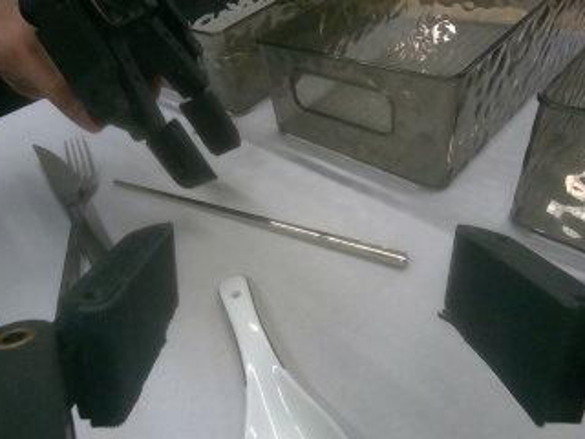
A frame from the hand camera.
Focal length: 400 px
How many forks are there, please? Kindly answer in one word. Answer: One
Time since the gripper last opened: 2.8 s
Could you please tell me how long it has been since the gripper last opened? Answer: It has been 2.8 seconds since the gripper last opened.
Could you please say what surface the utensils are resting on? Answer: A plain white tabletop
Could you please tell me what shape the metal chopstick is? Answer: It is long, thin and straight, tapering towards one end.
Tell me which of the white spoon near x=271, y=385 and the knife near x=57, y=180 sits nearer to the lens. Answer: the white spoon
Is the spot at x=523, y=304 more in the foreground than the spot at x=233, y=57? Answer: yes
